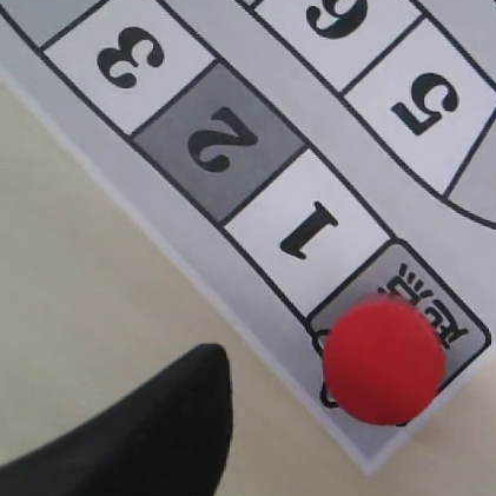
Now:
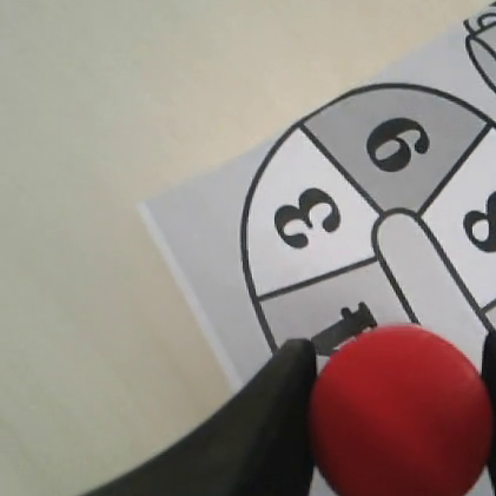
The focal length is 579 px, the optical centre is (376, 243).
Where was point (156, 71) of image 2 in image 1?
out of view
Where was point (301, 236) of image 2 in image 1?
out of view
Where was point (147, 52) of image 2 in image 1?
out of view
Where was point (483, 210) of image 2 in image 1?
out of view
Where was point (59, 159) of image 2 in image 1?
out of view
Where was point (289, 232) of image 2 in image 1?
out of view
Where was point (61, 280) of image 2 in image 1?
out of view
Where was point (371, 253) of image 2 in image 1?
out of view
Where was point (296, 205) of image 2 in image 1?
out of view
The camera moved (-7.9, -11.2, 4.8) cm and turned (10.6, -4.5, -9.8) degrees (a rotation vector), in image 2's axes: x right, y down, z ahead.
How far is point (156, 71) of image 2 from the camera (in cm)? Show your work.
In image 1: out of view, so can't triangulate
Depth ≈ 22.4 cm
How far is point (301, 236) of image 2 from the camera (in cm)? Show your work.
In image 1: out of view, so can't triangulate
Depth ≈ 20.9 cm
